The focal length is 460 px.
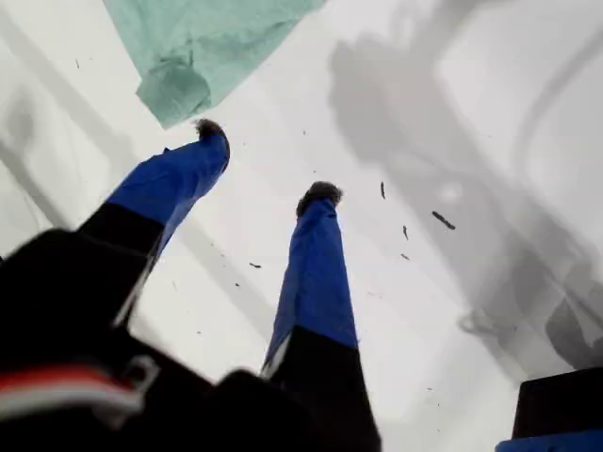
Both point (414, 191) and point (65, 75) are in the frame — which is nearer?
point (414, 191)

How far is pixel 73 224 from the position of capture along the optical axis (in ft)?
1.654

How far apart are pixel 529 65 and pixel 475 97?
0.028 meters

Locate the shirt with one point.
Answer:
(203, 48)

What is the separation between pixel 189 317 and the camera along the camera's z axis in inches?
17.46

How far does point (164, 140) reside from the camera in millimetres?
381

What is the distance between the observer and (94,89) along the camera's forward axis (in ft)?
1.340

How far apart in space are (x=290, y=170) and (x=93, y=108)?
0.213m

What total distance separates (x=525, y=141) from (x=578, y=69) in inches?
1.54

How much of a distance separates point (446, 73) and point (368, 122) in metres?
0.052

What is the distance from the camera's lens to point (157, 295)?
460mm

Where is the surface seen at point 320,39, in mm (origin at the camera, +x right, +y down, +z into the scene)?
(13, -112, 277)

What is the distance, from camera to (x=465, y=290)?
280 millimetres

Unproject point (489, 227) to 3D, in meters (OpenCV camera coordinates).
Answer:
(0.107, 0.001, 0.260)

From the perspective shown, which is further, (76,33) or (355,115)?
(76,33)

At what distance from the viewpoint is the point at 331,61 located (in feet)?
0.913

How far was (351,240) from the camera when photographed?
31.3 cm
